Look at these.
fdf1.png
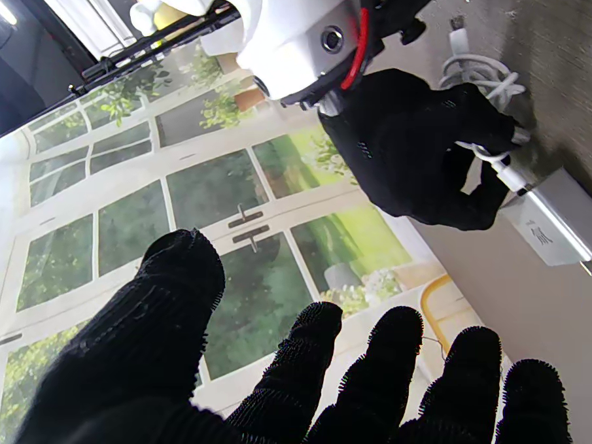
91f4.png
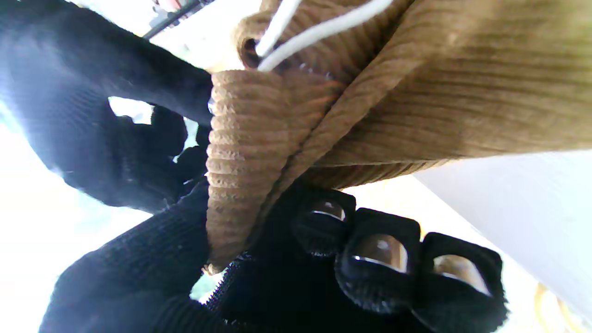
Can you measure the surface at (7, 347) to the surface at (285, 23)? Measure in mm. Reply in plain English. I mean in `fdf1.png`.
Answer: It comes to 778 mm.
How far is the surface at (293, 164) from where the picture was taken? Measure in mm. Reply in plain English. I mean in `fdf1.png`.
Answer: The depth is 766 mm.
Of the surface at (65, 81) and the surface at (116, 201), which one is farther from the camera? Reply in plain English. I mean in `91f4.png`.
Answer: The surface at (116, 201), it's more distant.
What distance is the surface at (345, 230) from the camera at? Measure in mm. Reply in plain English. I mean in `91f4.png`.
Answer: 96 mm from the camera.
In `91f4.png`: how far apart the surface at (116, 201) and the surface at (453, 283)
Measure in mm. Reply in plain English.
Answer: About 153 mm apart.
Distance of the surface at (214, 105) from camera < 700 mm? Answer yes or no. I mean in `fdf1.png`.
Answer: No
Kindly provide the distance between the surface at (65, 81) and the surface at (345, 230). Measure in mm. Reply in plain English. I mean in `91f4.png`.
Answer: Around 127 mm, point to point.
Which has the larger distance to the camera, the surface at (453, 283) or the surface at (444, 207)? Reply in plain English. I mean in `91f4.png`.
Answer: The surface at (444, 207) is the farther one.
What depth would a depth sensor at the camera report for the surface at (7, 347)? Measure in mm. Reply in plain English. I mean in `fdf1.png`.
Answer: The camera is 667 mm from the surface at (7, 347).
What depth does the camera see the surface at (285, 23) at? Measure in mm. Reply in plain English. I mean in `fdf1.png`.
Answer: I'd estimate 178 mm.
